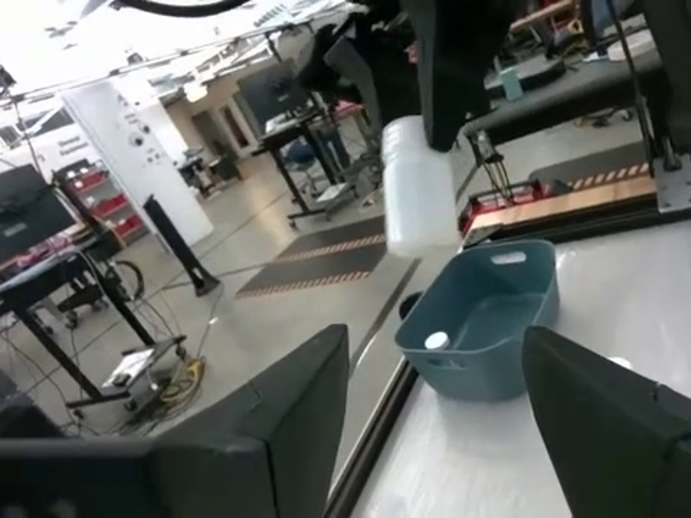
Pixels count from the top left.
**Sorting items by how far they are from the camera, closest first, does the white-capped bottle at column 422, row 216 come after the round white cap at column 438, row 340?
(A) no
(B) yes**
(A) no

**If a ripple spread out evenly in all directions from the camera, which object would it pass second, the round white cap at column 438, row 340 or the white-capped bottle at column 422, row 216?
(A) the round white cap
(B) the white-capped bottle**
(A) the round white cap

